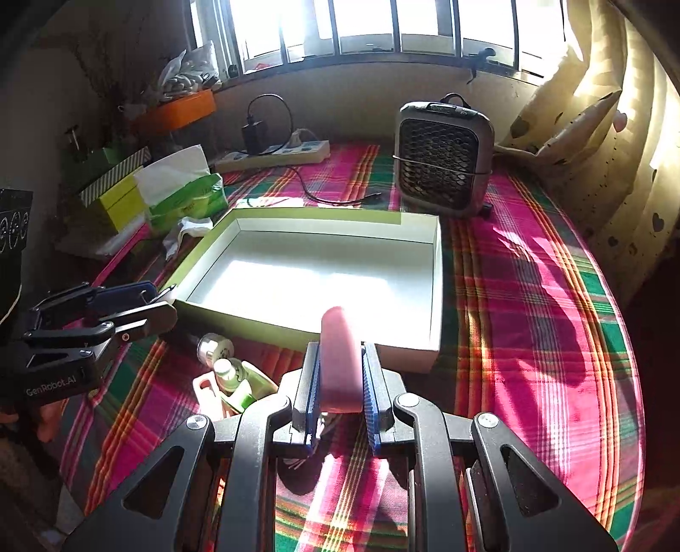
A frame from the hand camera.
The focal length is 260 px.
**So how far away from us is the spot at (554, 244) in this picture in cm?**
24.5 centimeters

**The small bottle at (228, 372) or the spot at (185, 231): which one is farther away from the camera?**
the spot at (185, 231)

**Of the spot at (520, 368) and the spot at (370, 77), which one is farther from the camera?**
the spot at (370, 77)

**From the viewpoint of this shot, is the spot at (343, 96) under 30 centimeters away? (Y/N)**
N

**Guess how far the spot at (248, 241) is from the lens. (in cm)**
30.1 centimeters

